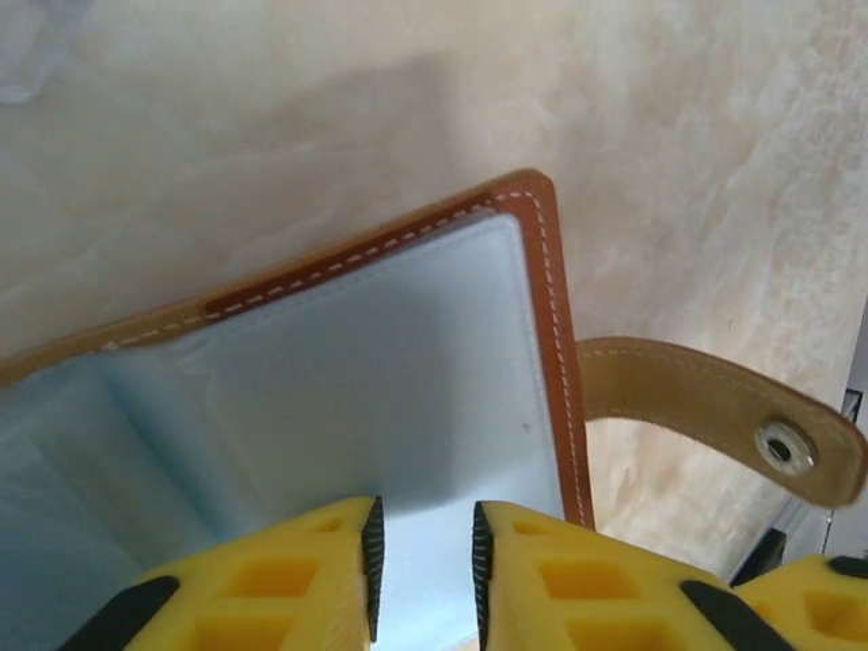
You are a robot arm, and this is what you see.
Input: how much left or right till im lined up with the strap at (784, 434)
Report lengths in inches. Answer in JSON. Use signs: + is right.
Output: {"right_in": 2.3}
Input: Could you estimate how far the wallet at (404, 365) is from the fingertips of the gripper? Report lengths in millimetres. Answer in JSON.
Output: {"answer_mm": 30}
